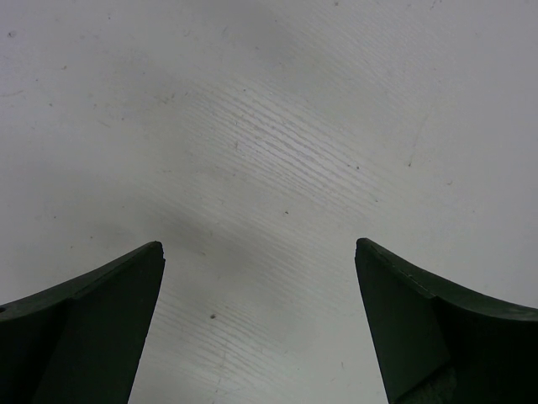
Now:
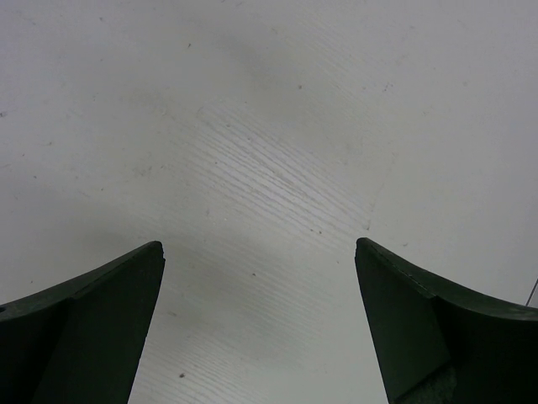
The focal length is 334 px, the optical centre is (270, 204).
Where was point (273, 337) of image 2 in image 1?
[307, 279]
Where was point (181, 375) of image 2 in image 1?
[212, 316]
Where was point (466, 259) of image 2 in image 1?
[516, 201]
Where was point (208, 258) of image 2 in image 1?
[237, 195]
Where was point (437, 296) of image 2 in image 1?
on the gripper
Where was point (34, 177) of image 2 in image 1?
[51, 105]
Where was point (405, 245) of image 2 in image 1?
[450, 184]
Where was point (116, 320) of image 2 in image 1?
on the gripper
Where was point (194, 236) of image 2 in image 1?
[222, 170]
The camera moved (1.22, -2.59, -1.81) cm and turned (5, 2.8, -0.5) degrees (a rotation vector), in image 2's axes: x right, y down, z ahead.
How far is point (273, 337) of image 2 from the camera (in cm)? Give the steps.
Match in image 1: (307, 279)
Lens distortion: small
Without the rotation = (307, 279) rotated by (-5, -2.8, 0.5) degrees = (290, 310)
Shift in y = 310 − 337 = -27 px
Pixels from centre = 310 − 204 = 106 px
Depth = (focal length × move down − pixels from centre × move ahead) ÷ shift = (334 × (-2.59) − 106 × (-1.81)) ÷ (-27) = (-865.06 − (-191.86)) ÷ (-27) = -673.2 ÷ (-27) = 24.9 cm
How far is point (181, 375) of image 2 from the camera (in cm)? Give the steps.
Match in image 1: (212, 316)
Lens distortion: small
Without the rotation = (212, 316) rotated by (-5, -2.8, 0.5) degrees = (192, 350)
Shift in y = 350 − 375 = -25 px
Pixels from centre = 350 − 204 = 146 px
Depth = (focal length × move down − pixels from centre × move ahead) ÷ shift = (334 × (-2.59) − 146 × (-1.81)) ÷ (-25) = (-865.06 − (-264.26)) ÷ (-25) = -600.8 ÷ (-25) = 24.0 cm
